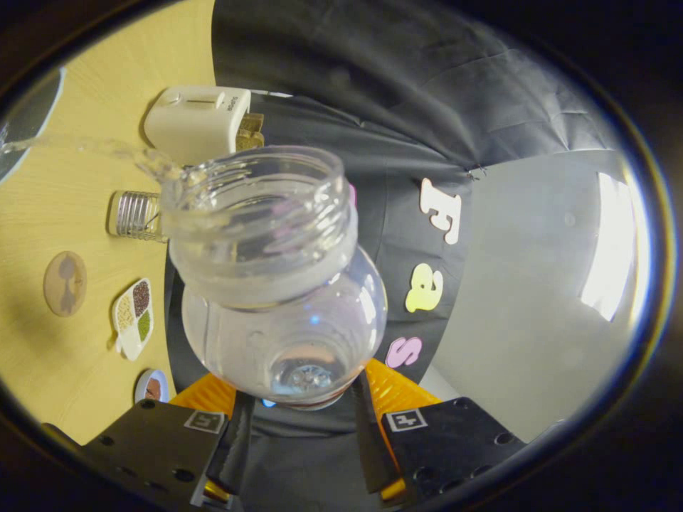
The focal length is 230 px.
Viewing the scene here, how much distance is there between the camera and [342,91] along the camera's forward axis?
736mm

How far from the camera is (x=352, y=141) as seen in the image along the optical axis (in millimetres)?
939

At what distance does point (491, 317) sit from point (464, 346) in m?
0.321

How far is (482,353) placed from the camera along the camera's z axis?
1.303m

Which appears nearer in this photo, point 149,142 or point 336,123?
point 149,142

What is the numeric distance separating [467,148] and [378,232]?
856 mm

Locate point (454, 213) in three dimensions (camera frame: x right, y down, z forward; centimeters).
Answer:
(69.4, -29.4, 128.1)

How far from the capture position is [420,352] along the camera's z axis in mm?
1146

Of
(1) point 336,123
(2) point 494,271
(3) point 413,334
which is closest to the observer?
(1) point 336,123

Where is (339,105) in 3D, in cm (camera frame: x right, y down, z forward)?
(1.9, -76.8, 83.6)

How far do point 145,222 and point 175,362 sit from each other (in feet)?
2.225

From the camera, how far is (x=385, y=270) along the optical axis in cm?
100.3

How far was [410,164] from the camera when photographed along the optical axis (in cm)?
110.7

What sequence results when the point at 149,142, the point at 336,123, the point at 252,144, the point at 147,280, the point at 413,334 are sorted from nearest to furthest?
the point at 149,142 < the point at 147,280 < the point at 252,144 < the point at 336,123 < the point at 413,334

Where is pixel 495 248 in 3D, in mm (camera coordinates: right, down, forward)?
(1041, -69, 1322)

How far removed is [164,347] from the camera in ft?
1.433

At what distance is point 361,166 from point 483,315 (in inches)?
52.32

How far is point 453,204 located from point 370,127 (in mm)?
702

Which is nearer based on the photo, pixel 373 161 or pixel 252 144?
pixel 252 144

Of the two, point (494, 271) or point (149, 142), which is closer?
point (149, 142)

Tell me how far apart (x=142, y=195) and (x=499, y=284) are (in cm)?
173.1

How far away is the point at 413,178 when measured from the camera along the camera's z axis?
1.111 m

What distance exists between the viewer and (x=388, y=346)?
102.6cm
